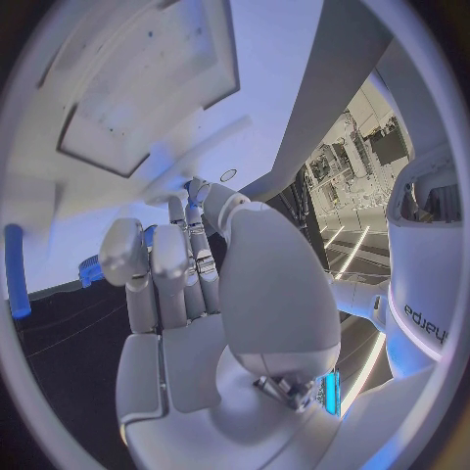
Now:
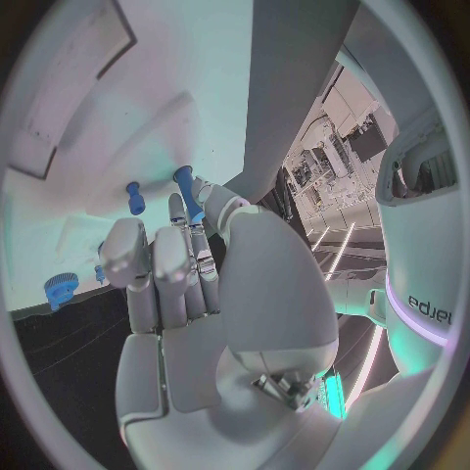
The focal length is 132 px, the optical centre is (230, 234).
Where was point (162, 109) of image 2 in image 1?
[226, 126]
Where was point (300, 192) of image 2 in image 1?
[316, 187]
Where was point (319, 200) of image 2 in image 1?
[336, 197]
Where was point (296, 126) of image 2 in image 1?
[322, 134]
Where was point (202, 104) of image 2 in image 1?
[255, 123]
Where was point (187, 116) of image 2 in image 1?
[242, 131]
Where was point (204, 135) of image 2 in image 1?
[250, 145]
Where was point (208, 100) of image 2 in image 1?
[260, 120]
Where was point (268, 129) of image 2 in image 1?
[299, 138]
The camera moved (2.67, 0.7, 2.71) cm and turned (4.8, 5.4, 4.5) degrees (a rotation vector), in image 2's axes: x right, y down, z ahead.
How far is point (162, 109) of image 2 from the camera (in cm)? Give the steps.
Match in image 1: (226, 126)
Lens distortion: too large to triangulate
Depth ≈ 6.2 cm
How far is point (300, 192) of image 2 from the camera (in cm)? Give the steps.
Match in image 1: (316, 187)
Lens distortion: too large to triangulate
Depth ≈ 286.1 cm
